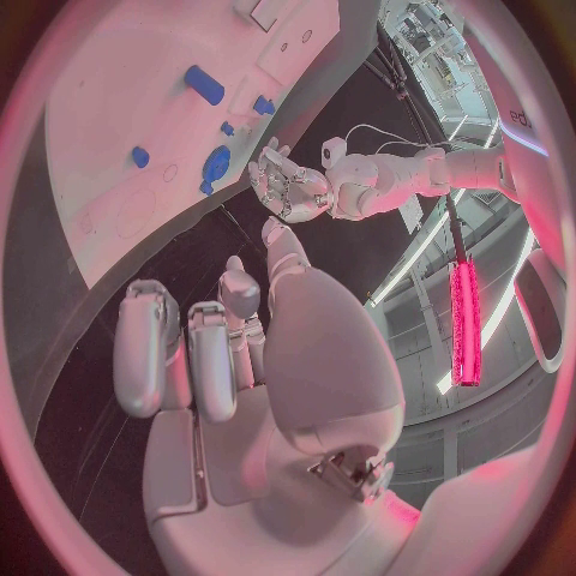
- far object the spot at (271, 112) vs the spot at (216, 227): spot at (216, 227)
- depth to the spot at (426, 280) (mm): 2305
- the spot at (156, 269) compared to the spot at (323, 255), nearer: spot at (156, 269)
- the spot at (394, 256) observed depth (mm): 1070
